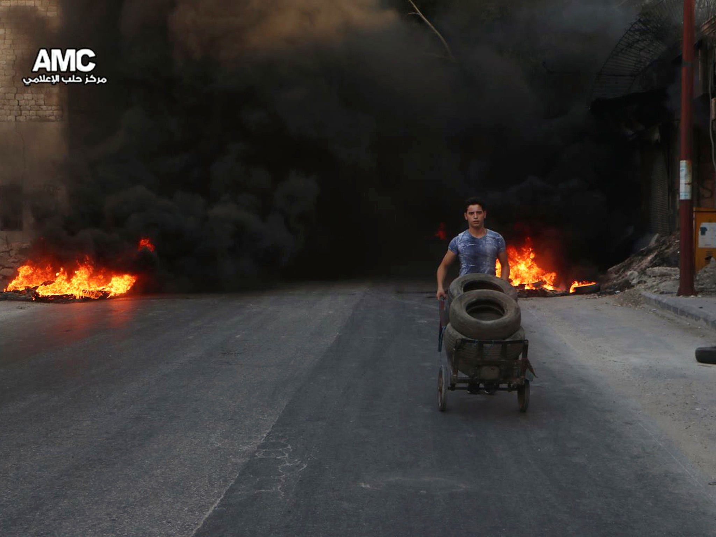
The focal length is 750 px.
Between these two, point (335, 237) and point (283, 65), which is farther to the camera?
point (335, 237)

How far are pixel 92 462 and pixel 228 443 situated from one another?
0.89m

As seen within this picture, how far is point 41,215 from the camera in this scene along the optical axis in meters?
19.7

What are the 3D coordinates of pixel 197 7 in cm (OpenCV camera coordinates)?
(-487, -790, 2261)

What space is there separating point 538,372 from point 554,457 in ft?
9.75

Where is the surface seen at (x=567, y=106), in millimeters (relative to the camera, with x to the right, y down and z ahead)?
(6858, -5311, 24516)

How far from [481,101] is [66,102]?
43.6 feet

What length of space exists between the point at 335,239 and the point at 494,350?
74.3 feet

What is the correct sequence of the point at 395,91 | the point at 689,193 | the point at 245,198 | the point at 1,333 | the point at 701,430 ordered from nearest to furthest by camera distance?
the point at 701,430 → the point at 1,333 → the point at 689,193 → the point at 245,198 → the point at 395,91

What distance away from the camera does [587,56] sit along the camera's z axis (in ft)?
76.9

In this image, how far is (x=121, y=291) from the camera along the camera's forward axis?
17.1 metres

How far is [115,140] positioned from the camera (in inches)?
843

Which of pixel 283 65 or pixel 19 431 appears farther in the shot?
pixel 283 65

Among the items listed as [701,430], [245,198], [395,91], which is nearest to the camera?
[701,430]

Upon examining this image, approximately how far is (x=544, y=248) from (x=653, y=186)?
11.6 ft

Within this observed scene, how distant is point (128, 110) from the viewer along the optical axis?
22.0 meters

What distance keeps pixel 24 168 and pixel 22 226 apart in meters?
1.76

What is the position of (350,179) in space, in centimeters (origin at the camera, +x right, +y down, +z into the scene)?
(-25, -307, 2567)

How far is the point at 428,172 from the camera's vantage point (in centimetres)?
2709

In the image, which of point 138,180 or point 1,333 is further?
point 138,180

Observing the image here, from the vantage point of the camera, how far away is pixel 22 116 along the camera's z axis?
2228cm

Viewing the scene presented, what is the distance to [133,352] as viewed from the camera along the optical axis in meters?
8.98

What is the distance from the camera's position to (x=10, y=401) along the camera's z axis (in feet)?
21.5
